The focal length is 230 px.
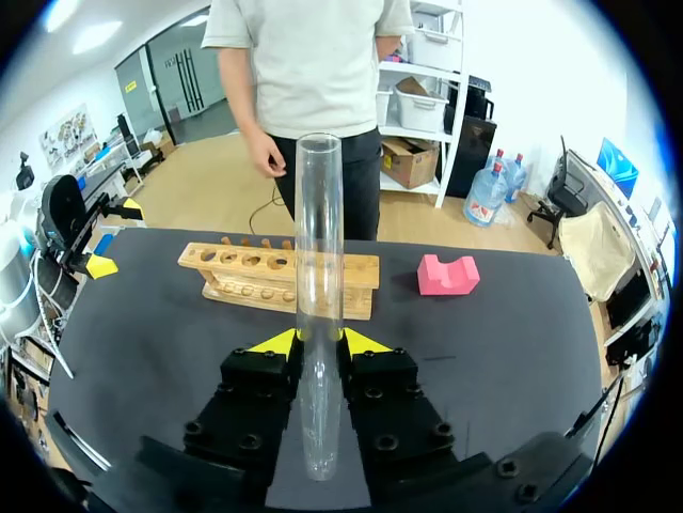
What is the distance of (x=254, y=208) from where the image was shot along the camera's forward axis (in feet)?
5.46

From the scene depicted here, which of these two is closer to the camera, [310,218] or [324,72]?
[310,218]

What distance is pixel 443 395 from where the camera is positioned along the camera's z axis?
194 mm

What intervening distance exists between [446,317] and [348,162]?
489 mm

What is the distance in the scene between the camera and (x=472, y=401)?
180mm

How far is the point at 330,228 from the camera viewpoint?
0.10m

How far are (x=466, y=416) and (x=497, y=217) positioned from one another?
5.954 feet

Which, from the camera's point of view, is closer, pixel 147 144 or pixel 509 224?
pixel 509 224

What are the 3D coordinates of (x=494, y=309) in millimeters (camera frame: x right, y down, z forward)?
(246, 89, 256)

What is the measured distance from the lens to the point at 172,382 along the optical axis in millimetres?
209

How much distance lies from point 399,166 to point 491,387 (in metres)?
1.42

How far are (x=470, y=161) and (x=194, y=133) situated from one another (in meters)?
3.96

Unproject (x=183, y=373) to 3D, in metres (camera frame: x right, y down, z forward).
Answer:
(-0.191, 0.165, 0.220)

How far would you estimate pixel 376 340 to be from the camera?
251mm

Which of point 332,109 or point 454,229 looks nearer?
point 332,109

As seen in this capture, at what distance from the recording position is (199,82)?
234.6cm

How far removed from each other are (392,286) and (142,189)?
325.9 cm

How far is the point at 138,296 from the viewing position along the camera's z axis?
0.974ft

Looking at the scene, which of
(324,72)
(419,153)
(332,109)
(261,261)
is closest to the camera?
(261,261)

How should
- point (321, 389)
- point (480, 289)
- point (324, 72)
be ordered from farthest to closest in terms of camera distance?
point (324, 72) → point (480, 289) → point (321, 389)

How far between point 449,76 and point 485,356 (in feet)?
4.38

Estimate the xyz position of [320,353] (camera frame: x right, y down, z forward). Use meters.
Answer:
(-0.003, 0.049, 0.099)

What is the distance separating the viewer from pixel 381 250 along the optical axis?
1.128ft
